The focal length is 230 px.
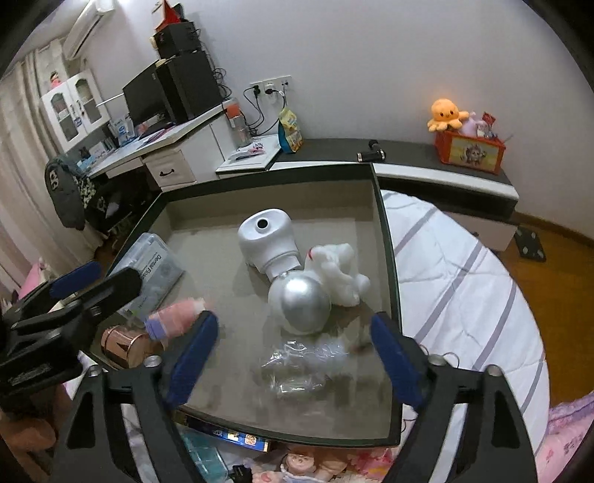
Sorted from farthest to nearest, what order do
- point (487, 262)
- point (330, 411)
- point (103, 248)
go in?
point (103, 248)
point (487, 262)
point (330, 411)

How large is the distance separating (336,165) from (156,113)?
1533 mm

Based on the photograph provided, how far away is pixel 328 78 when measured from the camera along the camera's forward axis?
0.868 metres

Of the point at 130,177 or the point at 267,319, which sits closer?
the point at 267,319

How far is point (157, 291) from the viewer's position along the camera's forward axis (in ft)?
0.695

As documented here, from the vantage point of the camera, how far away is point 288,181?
0.798 feet

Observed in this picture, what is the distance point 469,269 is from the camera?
167mm

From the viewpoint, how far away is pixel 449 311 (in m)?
0.151

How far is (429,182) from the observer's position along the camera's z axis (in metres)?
0.757

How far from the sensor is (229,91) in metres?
1.054

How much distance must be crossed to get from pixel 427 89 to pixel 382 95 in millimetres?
234

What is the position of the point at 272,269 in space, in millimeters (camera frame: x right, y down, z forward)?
(-17, 12, 187)

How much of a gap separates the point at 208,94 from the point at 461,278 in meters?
1.321

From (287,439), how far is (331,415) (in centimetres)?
5.5

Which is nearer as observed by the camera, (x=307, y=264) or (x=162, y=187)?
(x=307, y=264)

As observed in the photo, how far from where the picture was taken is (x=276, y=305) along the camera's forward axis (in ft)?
0.500

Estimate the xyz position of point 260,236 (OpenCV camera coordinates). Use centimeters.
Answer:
(-2.6, -1.4, 17.9)

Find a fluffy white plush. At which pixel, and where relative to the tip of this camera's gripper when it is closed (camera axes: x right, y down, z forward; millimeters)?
(342, 271), offset (31, -25, 17)

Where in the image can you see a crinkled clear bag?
(301, 366)
